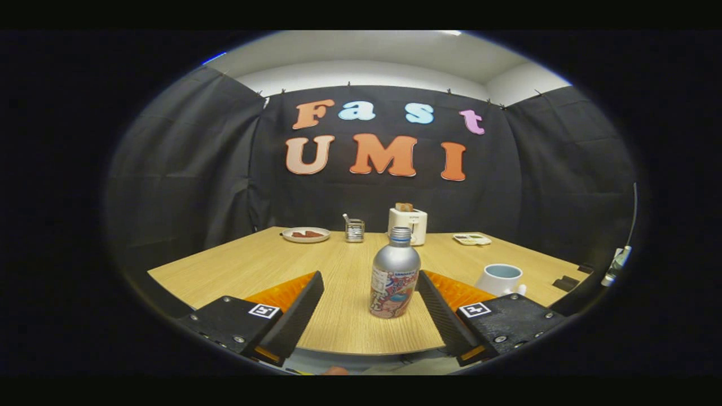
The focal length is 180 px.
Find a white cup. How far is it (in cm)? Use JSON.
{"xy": [500, 278], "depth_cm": 17.8}
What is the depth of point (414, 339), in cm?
17.1
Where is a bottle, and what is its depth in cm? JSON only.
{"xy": [397, 260], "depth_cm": 20.7}
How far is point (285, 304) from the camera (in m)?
0.090
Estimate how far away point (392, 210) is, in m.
0.709
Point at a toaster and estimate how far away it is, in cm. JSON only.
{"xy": [402, 219], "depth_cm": 62.1}
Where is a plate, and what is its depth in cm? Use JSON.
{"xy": [302, 230], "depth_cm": 77.5}
